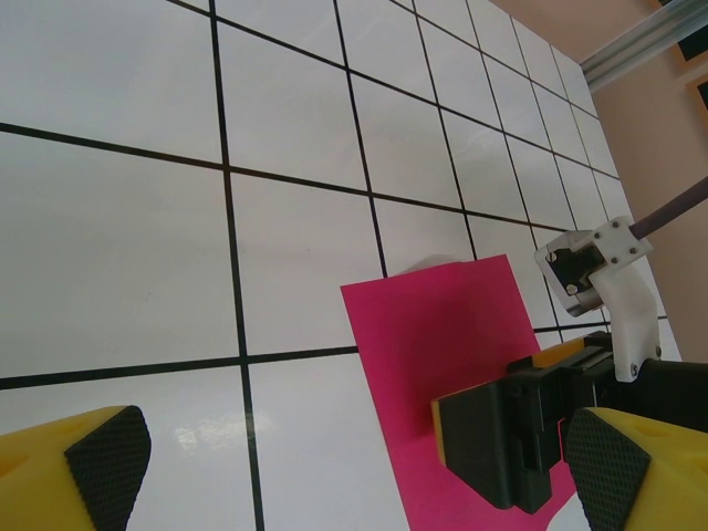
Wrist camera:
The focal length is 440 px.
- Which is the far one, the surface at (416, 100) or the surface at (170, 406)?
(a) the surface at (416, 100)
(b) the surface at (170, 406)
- (a) the surface at (416, 100)
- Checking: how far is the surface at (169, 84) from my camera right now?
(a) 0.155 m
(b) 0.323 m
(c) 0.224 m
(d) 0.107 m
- (c) 0.224 m
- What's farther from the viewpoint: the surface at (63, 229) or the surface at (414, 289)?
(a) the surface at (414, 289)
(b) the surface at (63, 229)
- (a) the surface at (414, 289)
